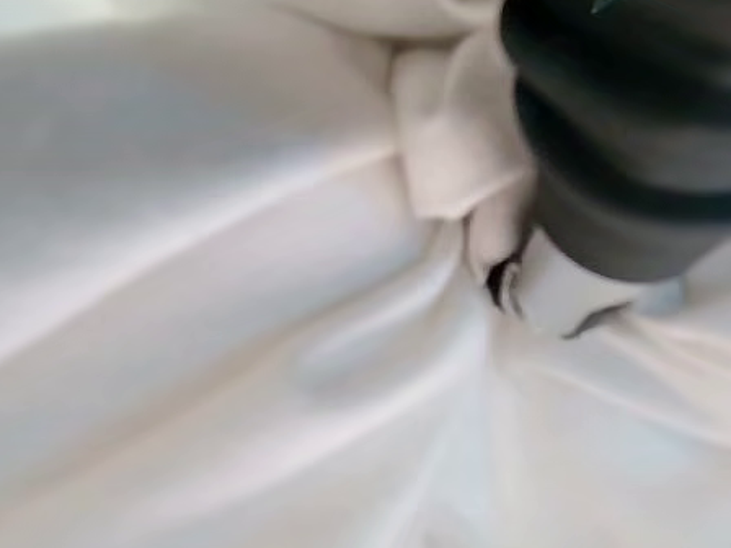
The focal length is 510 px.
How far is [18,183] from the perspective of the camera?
0.395ft

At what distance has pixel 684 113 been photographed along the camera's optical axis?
0.217 ft

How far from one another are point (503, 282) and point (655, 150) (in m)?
0.045

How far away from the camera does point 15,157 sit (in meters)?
0.122

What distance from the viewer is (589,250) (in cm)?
9.5

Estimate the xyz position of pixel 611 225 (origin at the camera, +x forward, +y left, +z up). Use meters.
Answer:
(0.086, -0.044, 0.009)

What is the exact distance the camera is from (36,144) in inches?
4.81

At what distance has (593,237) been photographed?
9.3 cm

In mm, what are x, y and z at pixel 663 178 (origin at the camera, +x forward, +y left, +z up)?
(74, -46, 15)

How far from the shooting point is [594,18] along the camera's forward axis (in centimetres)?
6.4

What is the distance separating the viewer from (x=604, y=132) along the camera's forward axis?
0.073m

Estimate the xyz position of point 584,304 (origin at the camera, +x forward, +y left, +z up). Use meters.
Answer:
(0.106, -0.048, -0.007)

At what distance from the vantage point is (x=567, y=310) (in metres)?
0.107

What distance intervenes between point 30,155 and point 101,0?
0.039 metres
